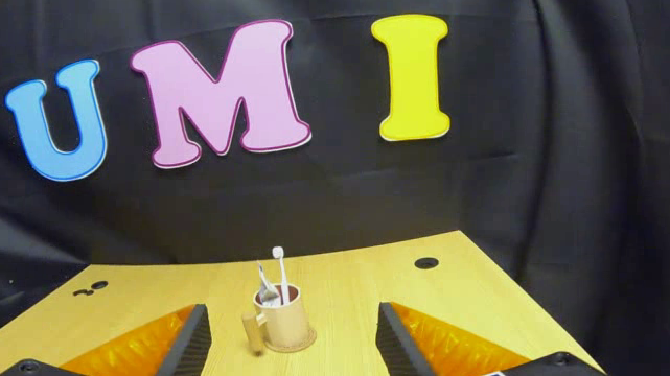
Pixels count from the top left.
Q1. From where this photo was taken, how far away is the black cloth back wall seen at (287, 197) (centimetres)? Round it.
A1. Around 76 cm.

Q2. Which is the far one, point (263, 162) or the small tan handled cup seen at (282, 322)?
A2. Point (263, 162).

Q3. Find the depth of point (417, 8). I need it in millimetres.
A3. Around 632 mm.

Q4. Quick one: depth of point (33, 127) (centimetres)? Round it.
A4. Around 59 cm.

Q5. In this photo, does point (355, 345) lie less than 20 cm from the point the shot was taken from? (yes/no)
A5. No.

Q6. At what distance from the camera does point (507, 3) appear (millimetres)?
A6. Around 639 mm.

